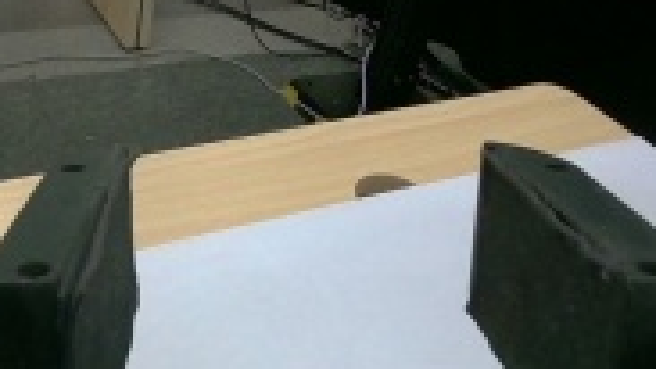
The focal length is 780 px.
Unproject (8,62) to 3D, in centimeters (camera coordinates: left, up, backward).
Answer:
(71.3, 27.2, -165.9)

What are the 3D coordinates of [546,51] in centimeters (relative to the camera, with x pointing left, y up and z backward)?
(-40.2, 24.9, -148.9)

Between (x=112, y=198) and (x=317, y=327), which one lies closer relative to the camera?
(x=112, y=198)

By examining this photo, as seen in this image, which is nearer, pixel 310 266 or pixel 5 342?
pixel 5 342

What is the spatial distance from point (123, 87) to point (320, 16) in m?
0.71

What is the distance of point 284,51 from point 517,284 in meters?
1.92

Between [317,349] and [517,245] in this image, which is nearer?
[517,245]

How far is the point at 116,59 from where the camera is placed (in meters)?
1.77

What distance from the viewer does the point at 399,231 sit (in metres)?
0.44

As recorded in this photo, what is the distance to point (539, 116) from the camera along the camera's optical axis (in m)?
0.63

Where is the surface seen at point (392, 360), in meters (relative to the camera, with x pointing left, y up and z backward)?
(-0.029, -0.081, -0.370)

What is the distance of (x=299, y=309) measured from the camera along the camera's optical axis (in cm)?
37.8

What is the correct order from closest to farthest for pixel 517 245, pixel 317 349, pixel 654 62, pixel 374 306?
pixel 517 245
pixel 317 349
pixel 374 306
pixel 654 62

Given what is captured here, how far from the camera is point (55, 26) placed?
71.91 inches

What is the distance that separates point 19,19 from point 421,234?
1.65m

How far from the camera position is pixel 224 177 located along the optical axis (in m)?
0.48

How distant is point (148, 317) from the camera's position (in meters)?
0.35

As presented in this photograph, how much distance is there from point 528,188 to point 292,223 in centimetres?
33.6

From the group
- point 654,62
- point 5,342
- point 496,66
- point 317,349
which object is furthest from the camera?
point 496,66

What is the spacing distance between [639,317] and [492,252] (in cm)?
2.7

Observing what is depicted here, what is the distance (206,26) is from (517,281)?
1966mm

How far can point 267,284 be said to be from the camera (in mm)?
385

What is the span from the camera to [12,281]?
6.8 centimetres
